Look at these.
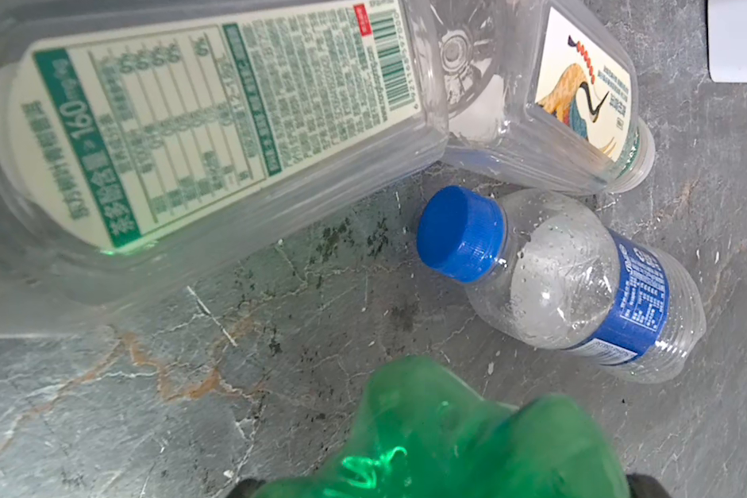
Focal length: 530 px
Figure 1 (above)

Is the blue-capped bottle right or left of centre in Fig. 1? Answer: right
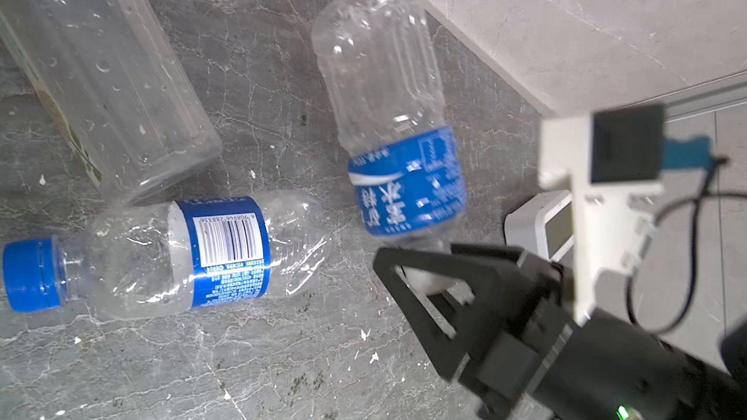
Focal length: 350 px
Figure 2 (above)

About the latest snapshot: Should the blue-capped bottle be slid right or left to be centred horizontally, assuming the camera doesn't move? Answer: right
